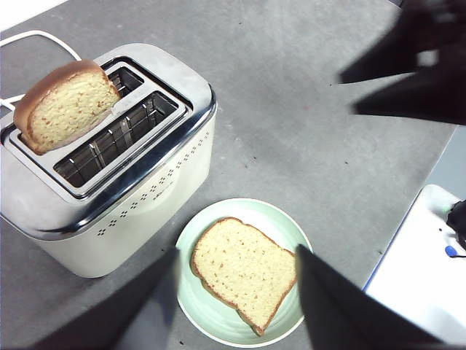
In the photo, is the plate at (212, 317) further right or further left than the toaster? Right
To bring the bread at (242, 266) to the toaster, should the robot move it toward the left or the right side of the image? Left
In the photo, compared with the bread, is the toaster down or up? Up
